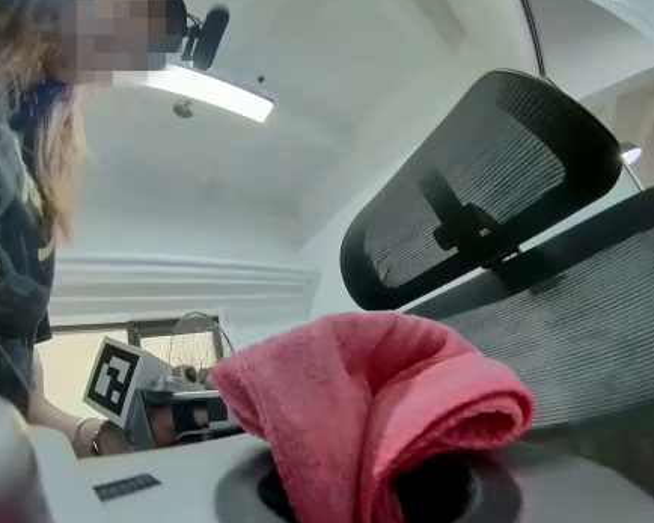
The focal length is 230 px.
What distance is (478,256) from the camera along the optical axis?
0.780 feet

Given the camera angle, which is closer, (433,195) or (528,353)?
(528,353)

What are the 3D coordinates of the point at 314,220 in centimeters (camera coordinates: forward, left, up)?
(300.3, 17.0, 52.8)

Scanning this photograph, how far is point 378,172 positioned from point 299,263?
150.7 centimetres

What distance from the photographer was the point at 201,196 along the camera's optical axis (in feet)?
8.75

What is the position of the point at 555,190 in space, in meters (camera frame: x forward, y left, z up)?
(0.145, -0.205, 0.078)

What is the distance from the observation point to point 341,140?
2559 millimetres

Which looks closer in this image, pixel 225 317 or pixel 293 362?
pixel 293 362

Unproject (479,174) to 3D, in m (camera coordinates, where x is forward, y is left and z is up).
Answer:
(0.210, -0.161, 0.103)

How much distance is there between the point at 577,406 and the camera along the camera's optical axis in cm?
11.0

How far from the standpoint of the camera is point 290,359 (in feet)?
0.23

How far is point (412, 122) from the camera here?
77.58 inches

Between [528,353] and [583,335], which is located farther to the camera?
[528,353]

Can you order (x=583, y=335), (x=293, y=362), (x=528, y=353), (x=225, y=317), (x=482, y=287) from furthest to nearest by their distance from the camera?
(x=225, y=317)
(x=482, y=287)
(x=528, y=353)
(x=583, y=335)
(x=293, y=362)

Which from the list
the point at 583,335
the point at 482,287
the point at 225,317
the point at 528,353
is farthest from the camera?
the point at 225,317

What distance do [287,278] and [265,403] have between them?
2.64 meters

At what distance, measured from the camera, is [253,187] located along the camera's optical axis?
9.728 feet

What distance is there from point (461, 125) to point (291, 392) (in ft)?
0.96

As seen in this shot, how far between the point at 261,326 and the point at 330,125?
7.966 ft

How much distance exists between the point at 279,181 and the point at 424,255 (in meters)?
2.99

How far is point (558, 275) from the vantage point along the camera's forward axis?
17.5cm

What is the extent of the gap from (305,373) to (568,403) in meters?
0.28

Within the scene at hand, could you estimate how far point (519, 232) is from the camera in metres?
0.19
